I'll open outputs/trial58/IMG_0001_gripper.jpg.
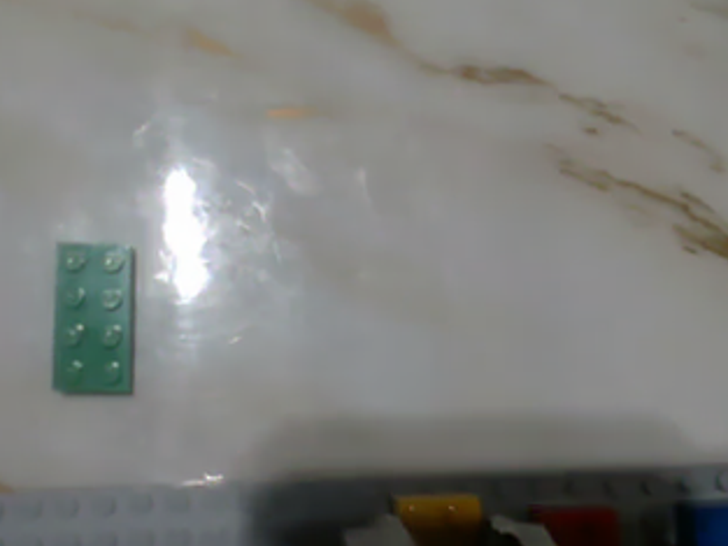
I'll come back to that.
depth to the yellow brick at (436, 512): 201 millimetres
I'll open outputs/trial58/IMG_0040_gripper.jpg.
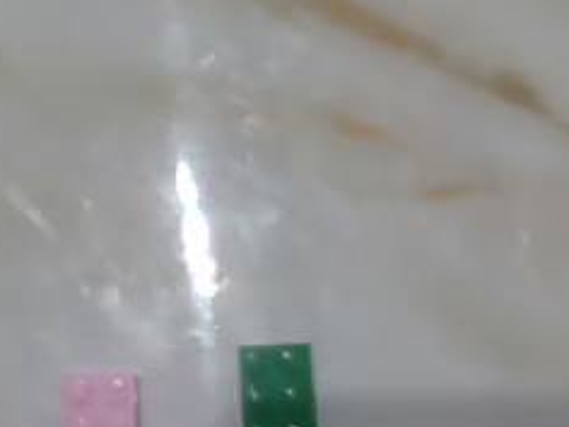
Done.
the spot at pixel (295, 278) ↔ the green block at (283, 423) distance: 32 millimetres
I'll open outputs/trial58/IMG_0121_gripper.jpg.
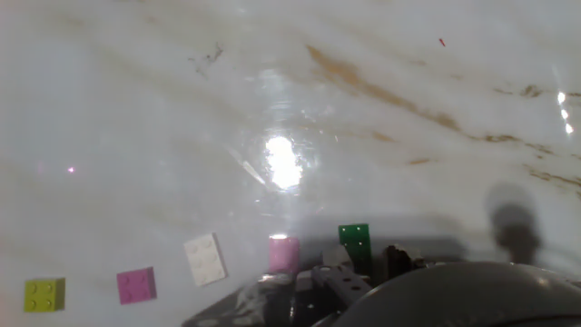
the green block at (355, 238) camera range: 223 millimetres
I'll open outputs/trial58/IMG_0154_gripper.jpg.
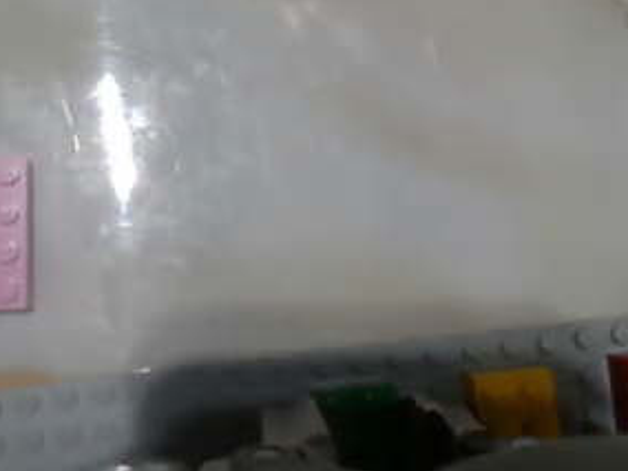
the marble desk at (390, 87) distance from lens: 224 millimetres
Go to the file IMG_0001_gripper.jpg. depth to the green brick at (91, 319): 221 millimetres
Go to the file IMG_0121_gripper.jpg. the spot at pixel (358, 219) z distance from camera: 229 millimetres
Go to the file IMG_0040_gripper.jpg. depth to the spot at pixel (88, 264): 240 millimetres
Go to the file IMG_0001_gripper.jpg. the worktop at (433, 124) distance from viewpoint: 241 millimetres
